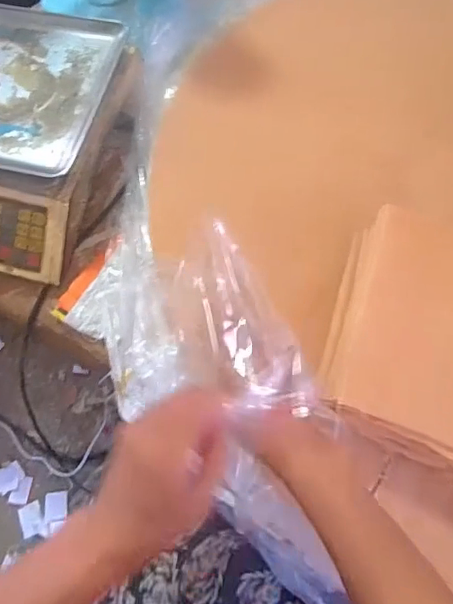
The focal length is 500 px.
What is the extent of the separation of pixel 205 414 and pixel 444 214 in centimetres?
42.9

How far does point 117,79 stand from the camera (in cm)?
56.8

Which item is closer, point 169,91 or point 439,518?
point 439,518

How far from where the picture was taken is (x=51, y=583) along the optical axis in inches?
13.34

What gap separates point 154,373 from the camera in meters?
0.505

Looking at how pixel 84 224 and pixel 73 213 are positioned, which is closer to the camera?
pixel 73 213

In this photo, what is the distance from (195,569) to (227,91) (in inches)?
21.01

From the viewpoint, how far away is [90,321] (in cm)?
56.0

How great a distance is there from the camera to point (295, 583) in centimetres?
53.1

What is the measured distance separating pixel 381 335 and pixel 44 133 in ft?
1.344

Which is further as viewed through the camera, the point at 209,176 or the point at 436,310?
the point at 209,176

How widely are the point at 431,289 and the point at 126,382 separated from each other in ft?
1.022

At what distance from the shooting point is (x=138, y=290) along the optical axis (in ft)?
1.757

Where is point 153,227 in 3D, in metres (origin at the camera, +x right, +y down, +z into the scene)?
(-0.084, -0.089, 0.562)

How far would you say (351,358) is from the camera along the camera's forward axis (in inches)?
20.24

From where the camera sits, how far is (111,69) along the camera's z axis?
550 mm

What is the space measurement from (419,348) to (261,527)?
21.7cm

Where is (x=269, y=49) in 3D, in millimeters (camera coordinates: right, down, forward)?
(61, -359, 658)

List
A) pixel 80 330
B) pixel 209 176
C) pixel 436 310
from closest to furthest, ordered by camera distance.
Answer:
pixel 436 310 → pixel 80 330 → pixel 209 176

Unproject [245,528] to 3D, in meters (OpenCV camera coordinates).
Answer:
(0.014, 0.194, 0.513)

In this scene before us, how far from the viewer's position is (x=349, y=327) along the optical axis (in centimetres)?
52.0

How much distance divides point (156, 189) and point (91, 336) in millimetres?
182

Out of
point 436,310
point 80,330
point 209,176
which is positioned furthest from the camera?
point 209,176
